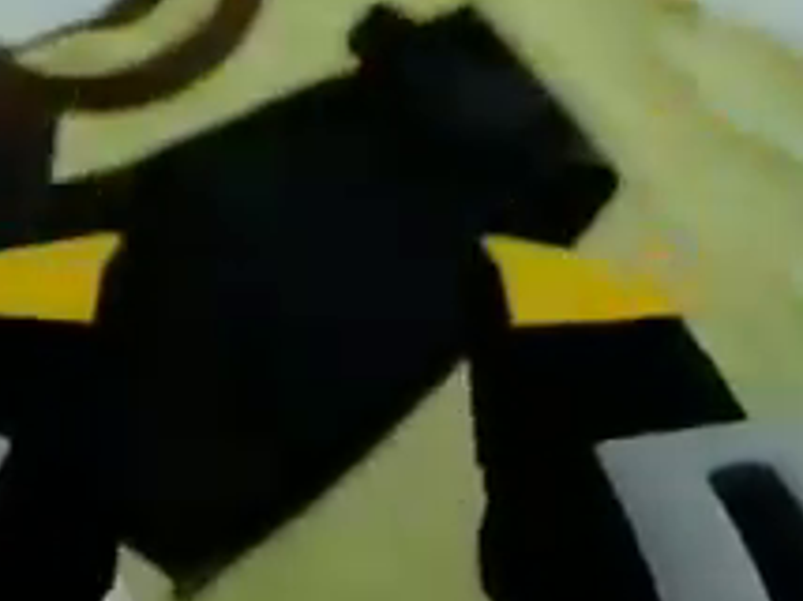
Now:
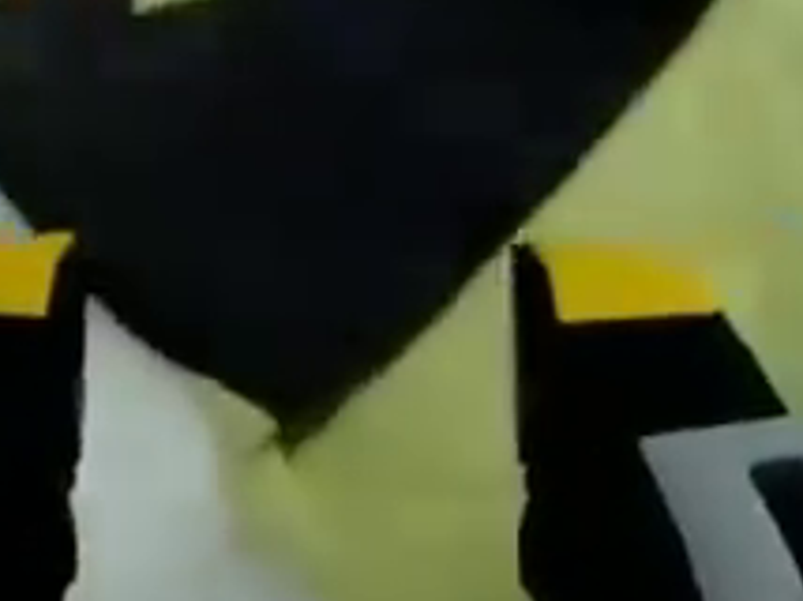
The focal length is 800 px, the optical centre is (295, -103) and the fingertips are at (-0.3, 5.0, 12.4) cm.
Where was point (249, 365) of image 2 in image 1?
[154, 527]
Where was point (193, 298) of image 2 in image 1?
[103, 464]
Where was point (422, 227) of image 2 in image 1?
[319, 404]
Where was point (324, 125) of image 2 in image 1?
[231, 308]
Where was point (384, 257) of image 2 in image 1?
[281, 435]
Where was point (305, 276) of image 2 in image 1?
[207, 449]
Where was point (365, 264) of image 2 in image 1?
[263, 441]
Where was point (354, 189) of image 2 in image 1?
[256, 371]
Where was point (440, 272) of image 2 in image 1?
[335, 447]
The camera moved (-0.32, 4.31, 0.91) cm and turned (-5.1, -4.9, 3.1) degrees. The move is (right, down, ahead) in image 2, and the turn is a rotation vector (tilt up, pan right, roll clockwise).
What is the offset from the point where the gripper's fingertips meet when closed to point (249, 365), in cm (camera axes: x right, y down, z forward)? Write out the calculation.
Match in image 1: (154, 527)
Lens distortion: too large to triangulate
Depth by eye ≈ 17.8 cm
Right of the camera ≈ -1.2 cm
Down from the camera ≈ 11.9 cm
From the fingertips = (right, down, depth) − fingertips = (-1.2, 11.9, 17.8) − (-0.3, 5.0, 12.4) = (-0.9, 6.9, 5.4) cm
Would closing now pinch that exact spot? no
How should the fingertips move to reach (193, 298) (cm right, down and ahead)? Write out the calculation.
Match in image 1: (103, 464)
Lens distortion: too large to triangulate
Depth by eye ≈ 19.3 cm
Right of the camera ≈ -2.7 cm
Down from the camera ≈ 10.7 cm
From the fingertips = (right, down, depth) − fingertips = (-2.7, 10.7, 19.3) − (-0.3, 5.0, 12.4) = (-2.4, 5.7, 6.9) cm
Would closing now pinch that exact spot? no
